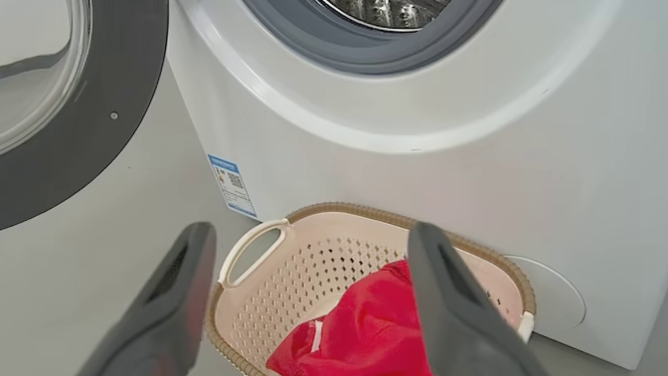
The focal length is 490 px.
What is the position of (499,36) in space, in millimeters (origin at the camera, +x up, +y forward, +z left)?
(119, 397, -129)

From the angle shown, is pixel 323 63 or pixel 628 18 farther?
pixel 323 63

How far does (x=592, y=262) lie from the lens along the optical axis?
0.454 meters

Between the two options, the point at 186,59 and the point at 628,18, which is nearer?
the point at 628,18

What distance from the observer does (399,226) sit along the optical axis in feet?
1.847

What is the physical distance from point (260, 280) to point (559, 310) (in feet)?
1.055

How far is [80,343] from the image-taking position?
67.1 centimetres

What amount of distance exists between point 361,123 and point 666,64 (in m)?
0.283

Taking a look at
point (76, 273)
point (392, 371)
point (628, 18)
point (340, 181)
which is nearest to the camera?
point (628, 18)

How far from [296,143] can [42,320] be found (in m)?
0.499

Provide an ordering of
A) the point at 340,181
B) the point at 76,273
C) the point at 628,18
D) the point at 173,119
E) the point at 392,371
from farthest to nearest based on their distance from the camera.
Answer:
1. the point at 173,119
2. the point at 76,273
3. the point at 340,181
4. the point at 392,371
5. the point at 628,18

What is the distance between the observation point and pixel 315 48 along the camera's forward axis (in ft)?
1.695

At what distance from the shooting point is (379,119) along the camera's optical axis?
525 mm

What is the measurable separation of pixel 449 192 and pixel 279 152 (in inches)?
9.12

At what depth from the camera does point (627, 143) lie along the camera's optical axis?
371 mm

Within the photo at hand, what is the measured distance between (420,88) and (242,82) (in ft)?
0.756

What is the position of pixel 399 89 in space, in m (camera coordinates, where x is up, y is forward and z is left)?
(0.096, 0.486, -0.062)

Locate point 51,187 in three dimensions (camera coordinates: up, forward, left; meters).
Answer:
(0.001, 0.517, 0.312)

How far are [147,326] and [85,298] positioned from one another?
30.69 inches

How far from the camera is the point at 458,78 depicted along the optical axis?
44.0 centimetres

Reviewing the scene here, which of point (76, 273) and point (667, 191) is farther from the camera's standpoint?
point (76, 273)

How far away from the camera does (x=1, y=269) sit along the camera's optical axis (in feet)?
2.783

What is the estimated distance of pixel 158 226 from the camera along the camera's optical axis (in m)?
0.873
